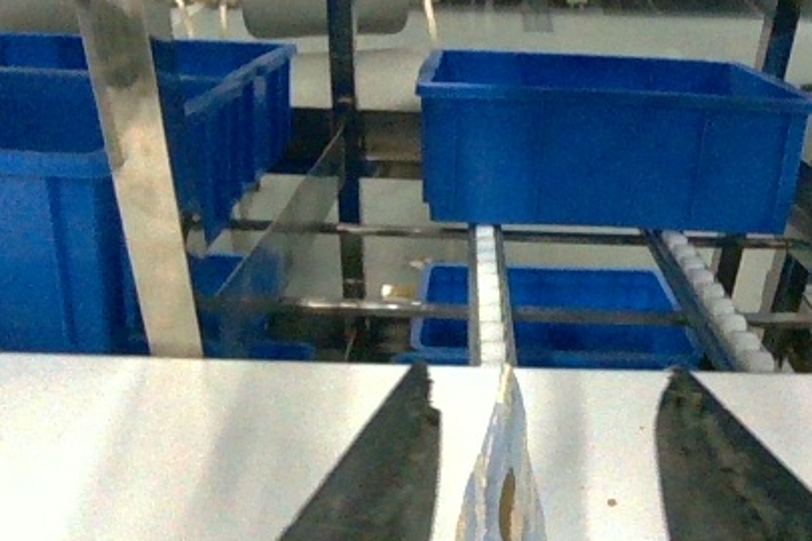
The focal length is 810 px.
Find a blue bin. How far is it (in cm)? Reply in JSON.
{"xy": [514, 173], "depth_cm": 95.2}
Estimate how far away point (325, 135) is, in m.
1.221
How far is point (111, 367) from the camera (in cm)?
53.9
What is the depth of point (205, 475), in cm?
47.1
